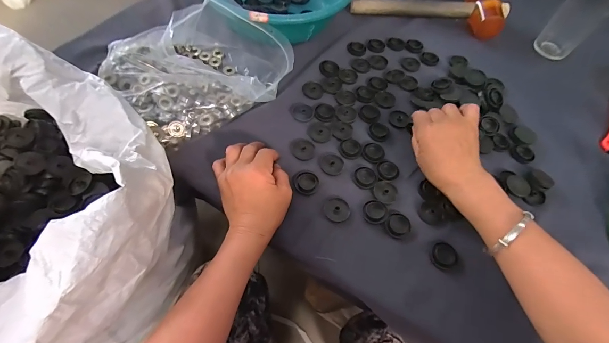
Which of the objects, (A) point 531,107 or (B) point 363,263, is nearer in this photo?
(B) point 363,263

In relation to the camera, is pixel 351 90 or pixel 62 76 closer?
pixel 62 76

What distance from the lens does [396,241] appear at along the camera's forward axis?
1.234 feet

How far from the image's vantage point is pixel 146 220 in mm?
303

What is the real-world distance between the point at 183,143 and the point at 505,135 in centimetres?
49.2

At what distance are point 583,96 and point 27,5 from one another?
2088 mm

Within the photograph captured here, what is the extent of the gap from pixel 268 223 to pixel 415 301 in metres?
0.190

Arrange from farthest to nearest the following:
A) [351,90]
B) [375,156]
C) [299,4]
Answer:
[299,4], [351,90], [375,156]

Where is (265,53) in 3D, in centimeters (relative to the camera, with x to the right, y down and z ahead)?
(-6.6, -19.8, 50.6)

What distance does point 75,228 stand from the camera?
0.840 feet

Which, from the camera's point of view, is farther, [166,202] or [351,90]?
[351,90]

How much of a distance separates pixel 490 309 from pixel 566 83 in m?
0.464

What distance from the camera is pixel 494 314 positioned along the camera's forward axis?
33.4 cm

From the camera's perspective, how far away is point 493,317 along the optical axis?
1.092ft

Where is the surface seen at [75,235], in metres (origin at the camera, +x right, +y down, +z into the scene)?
(-0.194, 0.054, 0.255)

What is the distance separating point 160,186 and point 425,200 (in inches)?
12.97

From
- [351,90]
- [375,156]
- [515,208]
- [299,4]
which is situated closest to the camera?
[515,208]

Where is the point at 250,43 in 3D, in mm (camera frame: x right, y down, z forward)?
(-94, -222, 522)

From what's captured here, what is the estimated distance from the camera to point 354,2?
59.6cm

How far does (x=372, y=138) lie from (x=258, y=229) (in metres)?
0.223

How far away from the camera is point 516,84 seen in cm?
53.6

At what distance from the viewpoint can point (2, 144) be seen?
1.464 feet

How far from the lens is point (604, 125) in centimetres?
50.0
